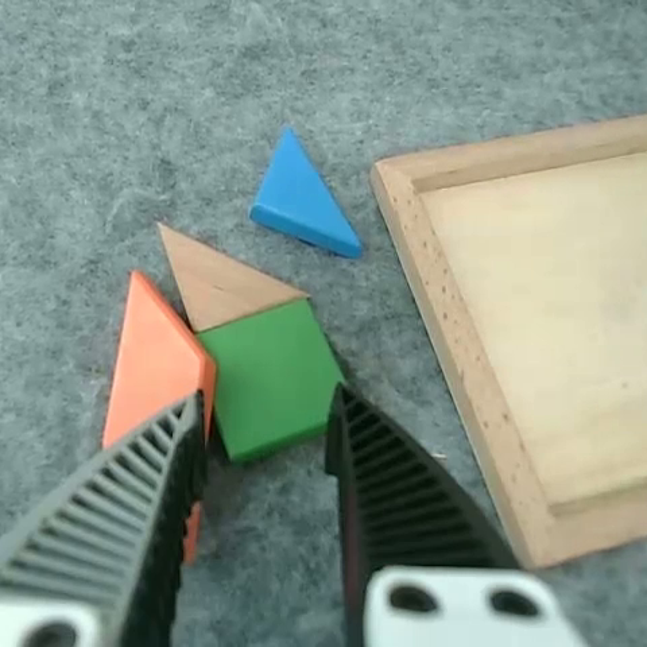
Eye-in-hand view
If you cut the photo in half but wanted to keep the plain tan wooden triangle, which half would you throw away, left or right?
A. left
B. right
B. right
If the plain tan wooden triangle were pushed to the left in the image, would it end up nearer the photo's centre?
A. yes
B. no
B. no
